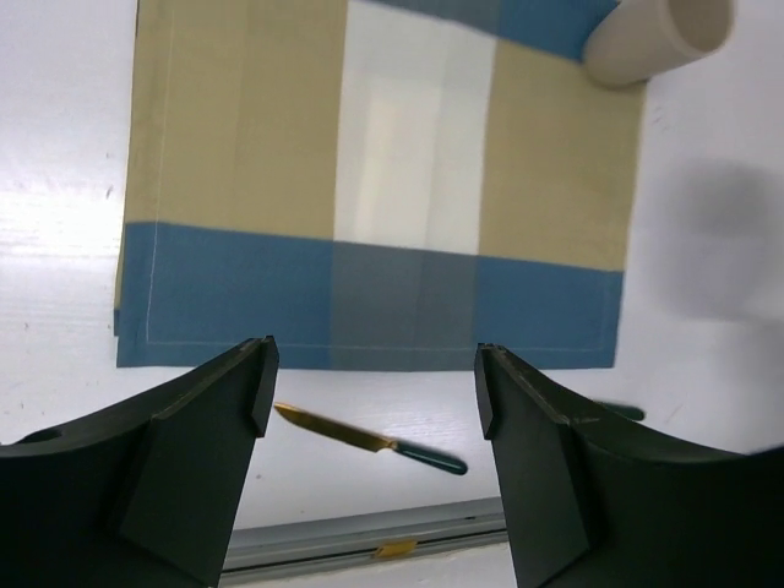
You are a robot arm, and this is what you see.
> How far away from the viewer does the beige cup sit?
approx. 39cm
> Is the knife located at <371, 441> sitting left or right of the fingertips?
left
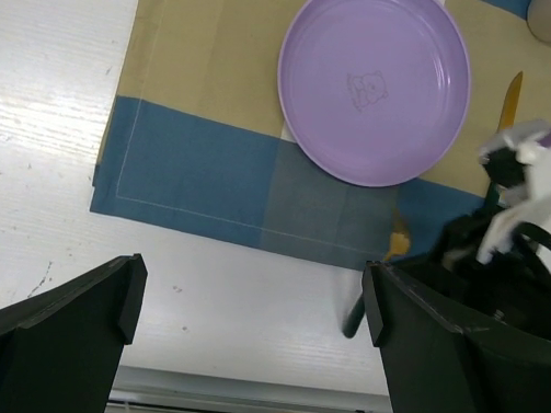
> How far away from the viewer does the purple plate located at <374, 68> sit?
approx. 43cm
> Is the purple plate sitting left or right of the fingertips?
right
